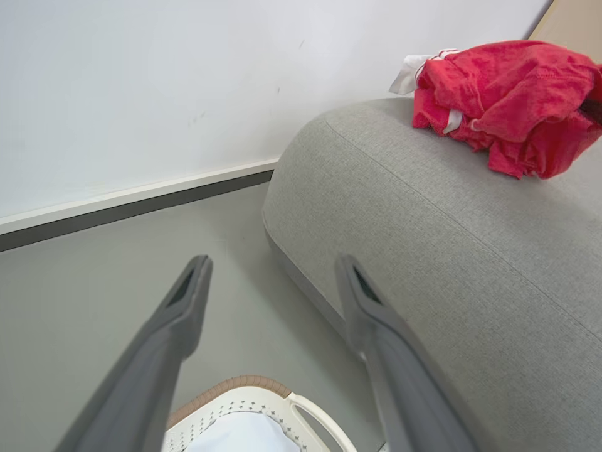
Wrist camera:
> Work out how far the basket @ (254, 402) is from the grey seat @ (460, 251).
roughly 29.3 cm
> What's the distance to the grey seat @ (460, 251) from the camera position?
roughly 35.6 cm
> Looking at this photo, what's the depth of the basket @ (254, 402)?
roughly 34.8 cm
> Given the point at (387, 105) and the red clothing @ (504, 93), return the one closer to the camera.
the red clothing @ (504, 93)
